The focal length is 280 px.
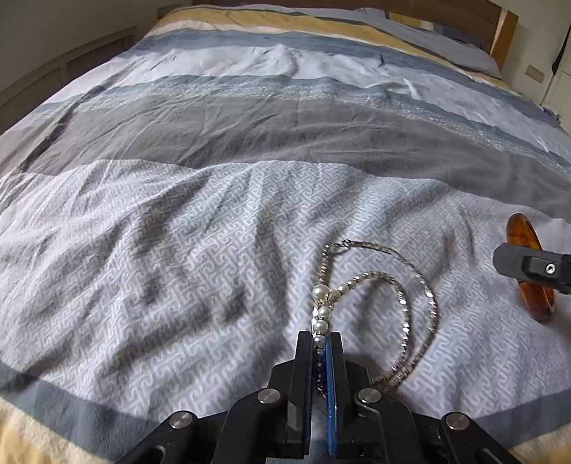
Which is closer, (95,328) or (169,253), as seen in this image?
(95,328)

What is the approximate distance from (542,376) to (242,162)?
10.01 inches

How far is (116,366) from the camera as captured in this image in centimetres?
10.3

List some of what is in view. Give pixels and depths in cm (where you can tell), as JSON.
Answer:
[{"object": "pearl necklace", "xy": [322, 303]}, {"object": "bedspread", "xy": [174, 240], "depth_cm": 15.5}]

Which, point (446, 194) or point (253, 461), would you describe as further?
point (446, 194)

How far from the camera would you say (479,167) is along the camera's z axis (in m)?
0.249

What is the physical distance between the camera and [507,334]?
119 mm

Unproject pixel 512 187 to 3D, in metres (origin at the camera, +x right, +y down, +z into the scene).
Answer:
(0.243, -0.058, 0.234)

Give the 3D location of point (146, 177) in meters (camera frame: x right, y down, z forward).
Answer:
(-0.106, -0.044, 0.195)

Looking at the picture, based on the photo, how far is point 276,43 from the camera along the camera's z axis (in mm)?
660

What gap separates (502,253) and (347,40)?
980mm

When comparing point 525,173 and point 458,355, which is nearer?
point 458,355

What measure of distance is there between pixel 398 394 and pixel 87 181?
0.864 feet

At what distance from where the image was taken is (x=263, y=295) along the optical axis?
0.133 metres

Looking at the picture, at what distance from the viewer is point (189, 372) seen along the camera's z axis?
107mm

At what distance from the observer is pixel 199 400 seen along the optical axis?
0.098 m

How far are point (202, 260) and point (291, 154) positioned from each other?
0.383 ft

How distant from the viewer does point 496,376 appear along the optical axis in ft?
0.334
